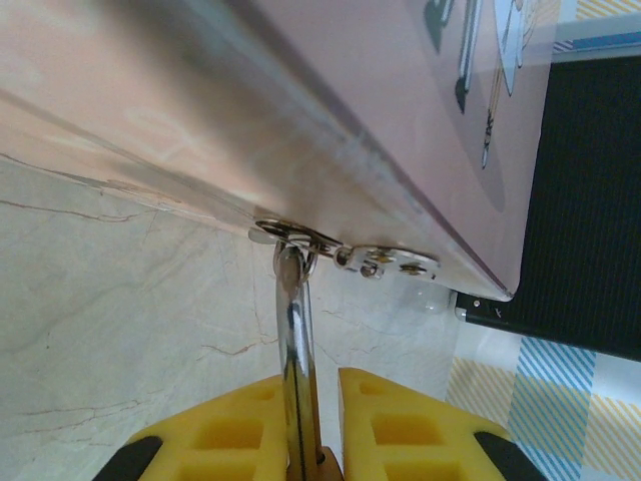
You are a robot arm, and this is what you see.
From the camera's viewpoint, the closer of pixel x=436, y=393 and the thin shackle at pixel x=293, y=311 is the thin shackle at pixel x=293, y=311.
From the camera's viewpoint, the closer of pixel x=592, y=466 and the small metal hasp at pixel x=300, y=238 is the small metal hasp at pixel x=300, y=238.
From the camera's viewpoint, the closer of pixel x=195, y=439 and pixel x=469, y=325 is pixel x=195, y=439.
From the camera's viewpoint, the closer of pixel x=453, y=415 and pixel x=619, y=81 is pixel x=453, y=415.
The straight-line distance between pixel x=318, y=455 and the small metal hasp at pixel x=300, y=238 is 4 centimetres.
The estimated depth of pixel x=318, y=455 from the camera is 7 centimetres.
Between pixel x=469, y=325 and the thin shackle at pixel x=293, y=311, the distance is 59 centimetres.
Straight-line distance, pixel x=436, y=393 to pixel x=453, y=415: 44 centimetres.
